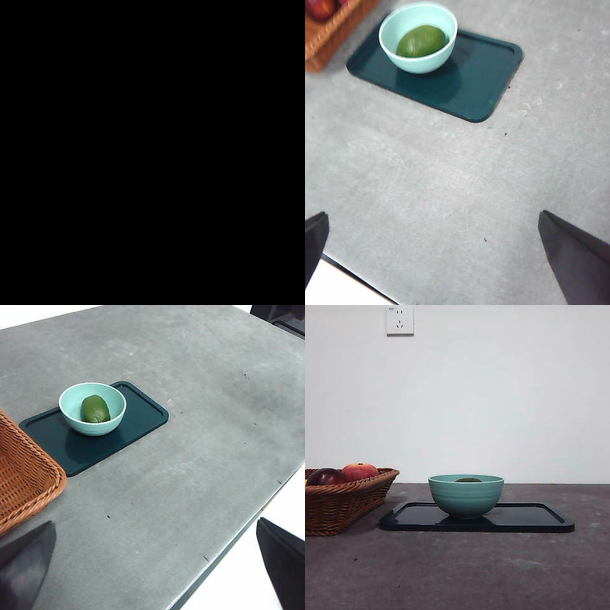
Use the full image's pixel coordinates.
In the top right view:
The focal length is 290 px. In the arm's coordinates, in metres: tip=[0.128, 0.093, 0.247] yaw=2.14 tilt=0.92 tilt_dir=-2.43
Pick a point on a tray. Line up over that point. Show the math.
Tray: pixel (479, 75)
Spot straight below the gripper: (468, 282)
Gap right in the image: about 0.034 m
Gap up in the image: about 0.298 m
Image right, in the arm's axes = (cos(yaw), sin(yaw)) = (cos(2.14), sin(2.14)) = (-0.539, 0.842)
Image up, in the arm's axes = (-sin(yaw), cos(yaw)) = (-0.842, -0.539)
Move = gap right * image right + gap up * image up = 0.034 * (-0.539, 0.842) + 0.298 * (-0.842, -0.539) = (-0.269, -0.132) m
Target = tip + move = (0.128, 0.093) + (-0.269, -0.132) = (-0.141, -0.039) m
Length of the move = sqrt((-0.269)^2 + (-0.132)^2) = 0.300 m
Lined up to begin with (within 0.02 m)? 0.300 >= 0.02, so no
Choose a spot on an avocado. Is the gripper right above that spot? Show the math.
Avocado: pixel (420, 41)
Spot straight below the gripper: (468, 282)
Gap right in the image: about -0.051 m
Gap up in the image: about 0.326 m
Image right, in the arm's axes = (cos(yaw), sin(yaw)) = (cos(2.14), sin(2.14)) = (-0.539, 0.842)
Image up, in the arm's axes = (-sin(yaw), cos(yaw)) = (-0.842, -0.539)
Move = gap right * image right + gap up * image up = -0.051 * (-0.539, 0.842) + 0.326 * (-0.842, -0.539) = (-0.247, -0.219) m
Target = tip + move = (0.128, 0.093) + (-0.247, -0.219) = (-0.119, -0.126) m
Length of the move = sqrt((-0.247)^2 + (-0.219)^2) = 0.330 m
Lined up (within 0.02 m)? 0.330 >= 0.02, so no
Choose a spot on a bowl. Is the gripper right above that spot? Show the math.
Bowl: pixel (392, 28)
Spot straight below the gripper: (468, 282)
Gap right in the image: about -0.096 m
Gap up in the image: about 0.358 m
Image right, in the arm's axes = (cos(yaw), sin(yaw)) = (cos(2.14), sin(2.14)) = (-0.539, 0.842)
Image up, in the arm's axes = (-sin(yaw), cos(yaw)) = (-0.842, -0.539)
Move = gap right * image right + gap up * image up = -0.096 * (-0.539, 0.842) + 0.358 * (-0.842, -0.539) = (-0.250, -0.274) m
Target = tip + move = (0.128, 0.093) + (-0.250, -0.274) = (-0.122, -0.181) m
Length of the move = sqrt((-0.250)^2 + (-0.274)^2) = 0.371 m
Lined up (within 0.02 m)? 0.371 >= 0.02, so no
